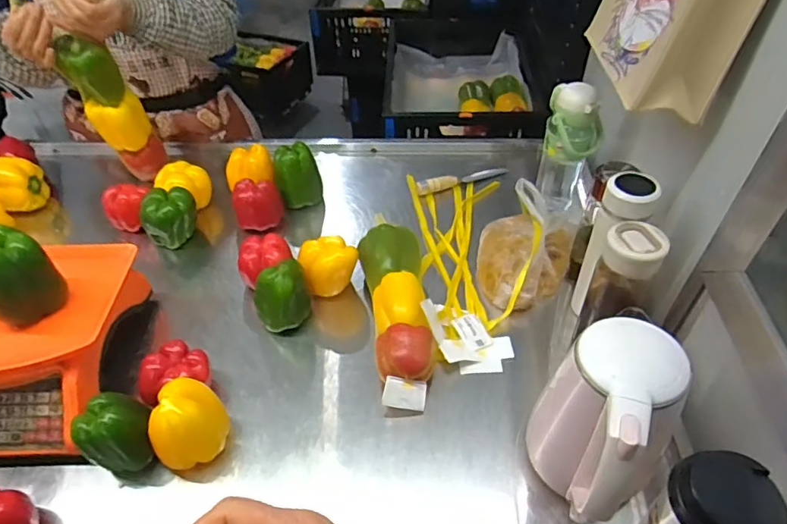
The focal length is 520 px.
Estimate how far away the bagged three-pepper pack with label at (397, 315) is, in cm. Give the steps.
Endpoints: (381, 219), (412, 412)
Physical size ≈ 29.2 cm
Size in the image = sqrt((412 - 381)^2 + (412 - 219)^2) = 195 px
Depth = focal length * physical size / size in the image = 520 * 29.2 / 195 = 77.9 cm
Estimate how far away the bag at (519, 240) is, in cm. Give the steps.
Endpoints: (524, 179), (524, 311)
Physical size ≈ 21.7 cm
Size in the image = 311 - 179 = 132 px
Depth = focal length * physical size / size in the image = 520 * 21.7 / 132 = 85.5 cm
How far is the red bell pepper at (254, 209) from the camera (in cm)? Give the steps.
Endpoints: (231, 205), (283, 205)
Physical size ≈ 9.6 cm
Size in the image = 283 - 231 = 52 px
Depth = focal length * physical size / size in the image = 520 * 9.6 / 52 = 96.0 cm
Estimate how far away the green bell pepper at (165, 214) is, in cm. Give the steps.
Endpoints: (175, 186), (175, 250)
Physical size ≈ 11.4 cm
Size in the image = 250 - 186 = 64 px
Depth = focal length * physical size / size in the image = 520 * 11.4 / 64 = 92.6 cm
